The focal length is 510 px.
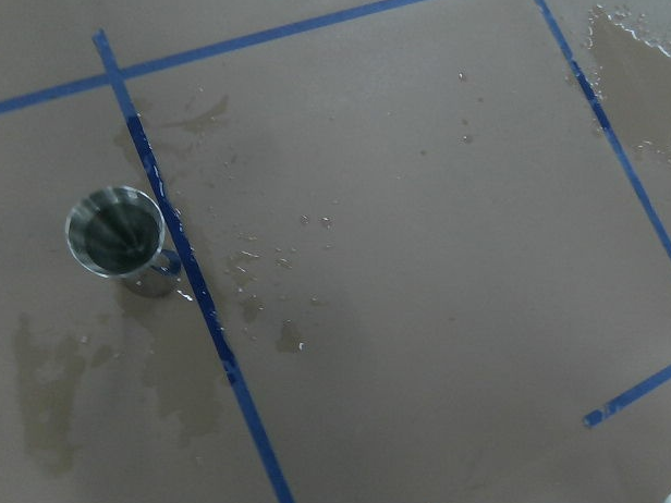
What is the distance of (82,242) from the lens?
0.875 ft

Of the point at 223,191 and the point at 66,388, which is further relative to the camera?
the point at 223,191

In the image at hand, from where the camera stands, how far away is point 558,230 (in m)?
0.444

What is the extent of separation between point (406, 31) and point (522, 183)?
0.172 metres

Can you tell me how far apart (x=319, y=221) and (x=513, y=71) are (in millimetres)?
239

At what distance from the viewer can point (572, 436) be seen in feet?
1.330

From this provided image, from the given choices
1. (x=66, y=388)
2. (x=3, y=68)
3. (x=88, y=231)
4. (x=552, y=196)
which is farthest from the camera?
(x=552, y=196)

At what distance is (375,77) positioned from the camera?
44.1cm

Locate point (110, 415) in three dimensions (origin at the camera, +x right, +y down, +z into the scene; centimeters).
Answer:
(-15.3, 11.2, 34.5)

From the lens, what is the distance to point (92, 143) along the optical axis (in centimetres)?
38.1

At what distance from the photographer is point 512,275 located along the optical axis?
0.426 metres

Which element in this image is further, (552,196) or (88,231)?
(552,196)

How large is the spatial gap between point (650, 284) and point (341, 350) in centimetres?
28.8

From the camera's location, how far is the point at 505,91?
464 mm

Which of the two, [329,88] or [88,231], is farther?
[329,88]

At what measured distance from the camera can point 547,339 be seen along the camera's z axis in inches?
16.52

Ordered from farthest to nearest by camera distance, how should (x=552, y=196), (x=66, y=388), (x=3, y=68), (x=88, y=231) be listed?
(x=552, y=196), (x=3, y=68), (x=66, y=388), (x=88, y=231)

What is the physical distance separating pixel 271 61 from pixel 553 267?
297mm

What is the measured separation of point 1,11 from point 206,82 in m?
0.163

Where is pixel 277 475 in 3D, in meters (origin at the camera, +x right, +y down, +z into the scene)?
(-0.041, 0.158, 0.357)

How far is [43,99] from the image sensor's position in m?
0.381

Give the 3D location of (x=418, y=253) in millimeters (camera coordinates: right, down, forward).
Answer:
(68, 1, 414)

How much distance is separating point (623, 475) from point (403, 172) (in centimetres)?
30.4
